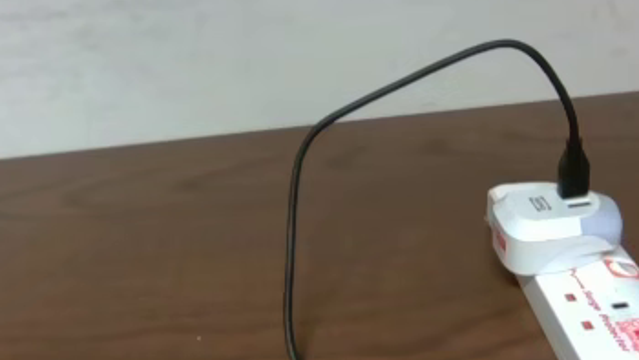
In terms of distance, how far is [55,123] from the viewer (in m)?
0.61

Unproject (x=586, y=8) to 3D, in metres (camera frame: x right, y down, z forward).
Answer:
(0.257, -0.165, 0.567)

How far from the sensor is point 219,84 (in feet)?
1.95

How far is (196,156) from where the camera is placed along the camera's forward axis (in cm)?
58.0

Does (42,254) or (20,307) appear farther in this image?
(42,254)

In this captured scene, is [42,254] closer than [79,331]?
No

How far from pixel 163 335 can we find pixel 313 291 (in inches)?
3.77

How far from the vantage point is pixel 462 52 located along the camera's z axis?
0.57 meters

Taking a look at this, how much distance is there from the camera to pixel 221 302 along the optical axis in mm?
380

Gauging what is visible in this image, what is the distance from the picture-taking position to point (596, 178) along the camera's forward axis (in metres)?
0.46

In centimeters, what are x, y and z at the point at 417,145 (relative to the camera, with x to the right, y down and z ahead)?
(9.1, -3.2, 54.8)

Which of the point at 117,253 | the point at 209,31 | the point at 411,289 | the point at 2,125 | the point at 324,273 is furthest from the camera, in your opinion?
the point at 2,125

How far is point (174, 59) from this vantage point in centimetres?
58.4

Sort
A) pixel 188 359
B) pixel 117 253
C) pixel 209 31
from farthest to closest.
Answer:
pixel 209 31 → pixel 117 253 → pixel 188 359

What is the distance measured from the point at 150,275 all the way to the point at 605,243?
29.4 centimetres

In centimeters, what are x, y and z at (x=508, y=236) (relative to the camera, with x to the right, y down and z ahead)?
(10.8, 3.2, 33.3)

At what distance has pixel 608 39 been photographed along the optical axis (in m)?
0.58

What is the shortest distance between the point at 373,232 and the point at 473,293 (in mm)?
95

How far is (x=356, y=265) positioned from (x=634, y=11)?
397 mm

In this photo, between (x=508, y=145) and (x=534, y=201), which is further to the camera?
(x=508, y=145)

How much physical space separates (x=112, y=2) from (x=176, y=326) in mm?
335

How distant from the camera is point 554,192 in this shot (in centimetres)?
34.2

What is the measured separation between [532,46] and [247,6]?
27.3 cm
